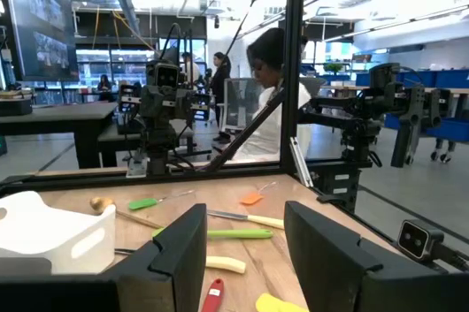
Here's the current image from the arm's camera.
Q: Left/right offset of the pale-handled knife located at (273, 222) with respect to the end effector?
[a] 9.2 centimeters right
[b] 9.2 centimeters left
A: [a]
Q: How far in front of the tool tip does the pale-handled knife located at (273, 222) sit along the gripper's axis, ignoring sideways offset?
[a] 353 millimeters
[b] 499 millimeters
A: [a]
